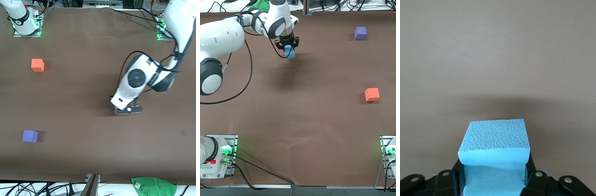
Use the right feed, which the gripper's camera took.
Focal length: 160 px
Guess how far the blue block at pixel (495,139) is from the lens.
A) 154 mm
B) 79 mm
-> A
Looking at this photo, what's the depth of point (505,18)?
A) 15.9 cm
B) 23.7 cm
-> B
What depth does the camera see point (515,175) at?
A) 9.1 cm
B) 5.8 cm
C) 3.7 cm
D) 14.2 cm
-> D
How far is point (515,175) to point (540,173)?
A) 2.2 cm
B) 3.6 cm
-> B
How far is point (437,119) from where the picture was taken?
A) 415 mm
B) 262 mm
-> B
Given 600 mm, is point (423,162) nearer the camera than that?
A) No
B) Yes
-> B
